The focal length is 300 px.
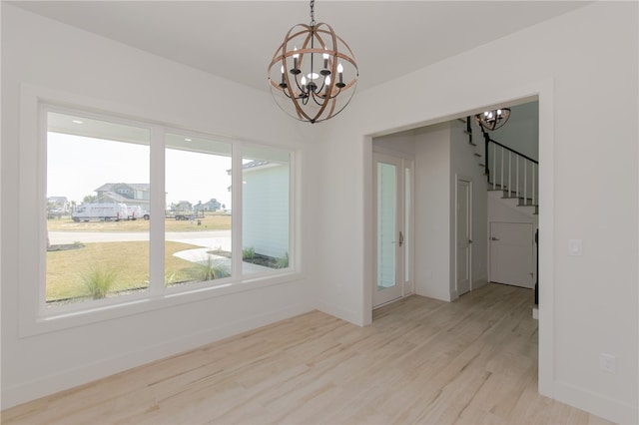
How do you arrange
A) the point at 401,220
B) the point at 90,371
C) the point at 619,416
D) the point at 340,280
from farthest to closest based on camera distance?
the point at 401,220 → the point at 340,280 → the point at 90,371 → the point at 619,416

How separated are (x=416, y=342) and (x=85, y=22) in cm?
455

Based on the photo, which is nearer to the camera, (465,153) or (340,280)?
(340,280)

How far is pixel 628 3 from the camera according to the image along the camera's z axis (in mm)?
2154

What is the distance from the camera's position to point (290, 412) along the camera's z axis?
2.27 meters

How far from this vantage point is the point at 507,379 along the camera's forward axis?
2.68 meters

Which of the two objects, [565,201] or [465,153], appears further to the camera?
[465,153]

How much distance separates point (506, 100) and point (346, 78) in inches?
68.2

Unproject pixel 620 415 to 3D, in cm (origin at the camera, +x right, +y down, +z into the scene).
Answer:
(218, 147, 214)

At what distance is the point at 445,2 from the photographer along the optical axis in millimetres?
2285

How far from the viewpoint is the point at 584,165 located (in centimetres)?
232

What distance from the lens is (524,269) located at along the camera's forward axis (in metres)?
5.80

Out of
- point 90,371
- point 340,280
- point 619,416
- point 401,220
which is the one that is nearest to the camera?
point 619,416

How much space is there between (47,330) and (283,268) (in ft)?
8.48

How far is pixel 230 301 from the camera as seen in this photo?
3.65 metres

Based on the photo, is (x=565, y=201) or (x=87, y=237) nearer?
(x=565, y=201)

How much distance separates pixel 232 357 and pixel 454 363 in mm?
2274

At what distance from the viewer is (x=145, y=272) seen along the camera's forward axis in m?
3.15

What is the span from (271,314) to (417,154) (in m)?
3.74

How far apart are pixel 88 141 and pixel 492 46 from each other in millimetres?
3968

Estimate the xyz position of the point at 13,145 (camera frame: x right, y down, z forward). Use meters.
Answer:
(-2.42, -0.53, 2.34)

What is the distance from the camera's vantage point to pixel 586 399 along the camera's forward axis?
2.28m

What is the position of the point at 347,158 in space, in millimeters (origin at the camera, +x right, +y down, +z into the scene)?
(401, -766, 4168)
